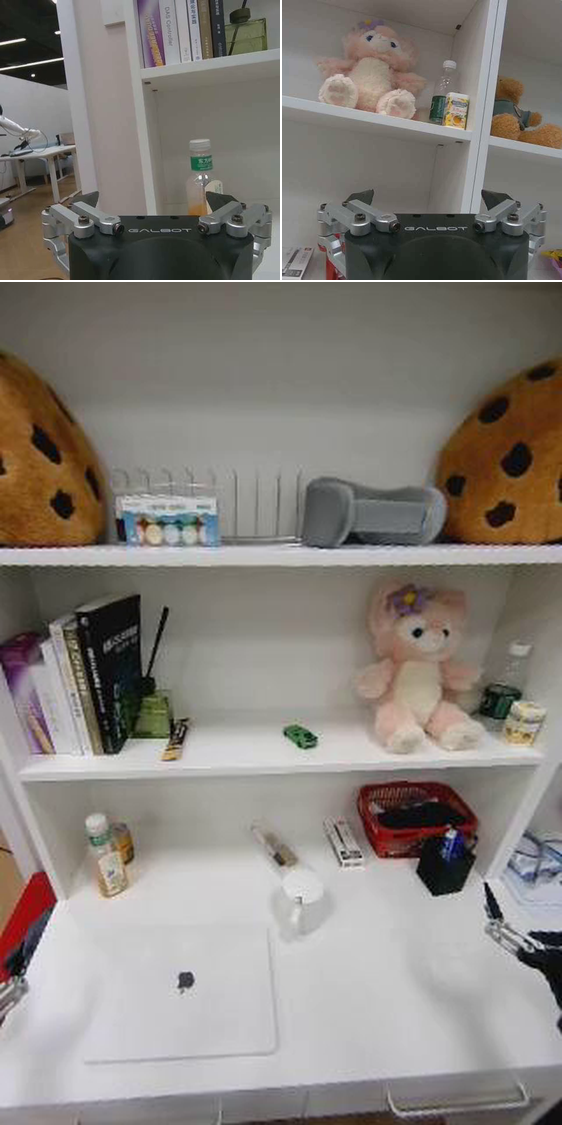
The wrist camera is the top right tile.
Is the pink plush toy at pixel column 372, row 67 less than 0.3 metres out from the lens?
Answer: No
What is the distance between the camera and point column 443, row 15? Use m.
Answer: That's 0.615 metres.
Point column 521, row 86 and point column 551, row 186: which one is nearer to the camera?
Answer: Point column 521, row 86 is nearer.
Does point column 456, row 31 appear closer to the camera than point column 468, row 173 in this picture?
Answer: No
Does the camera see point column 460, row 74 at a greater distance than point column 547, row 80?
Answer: No
